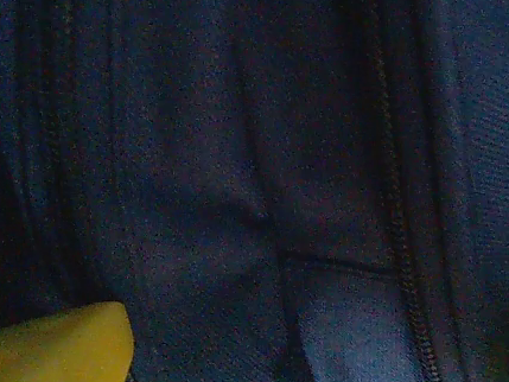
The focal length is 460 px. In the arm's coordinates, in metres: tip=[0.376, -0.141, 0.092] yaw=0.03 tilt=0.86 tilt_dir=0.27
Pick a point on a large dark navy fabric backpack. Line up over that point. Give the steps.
Large dark navy fabric backpack: at (329, 123)
Spot straight below the gripper: (305, 320)
Offset right in the picture ≈ 0.008 m
Offset up in the picture ≈ 0.041 m
Picture right, in the arm's axes = (cos(yaw), sin(yaw)) = (cos(0.03), sin(0.03)) = (1.000, 0.030)
Picture up, in the arm's axes = (-sin(yaw), cos(yaw)) = (-0.030, 1.000)
Move = offset right × picture right + offset up × picture up = 0.008 × (1.000, 0.030) + 0.041 × (-0.030, 1.000) = (0.007, 0.041) m
Target = tip + move = (0.376, -0.141) + (0.007, 0.041) = (0.383, -0.100) m
Length of the move = √(0.007² + 0.041²) = 0.042 m
Lined up before moving (within 0.02 m)? 0.042 ≥ 0.02, so no
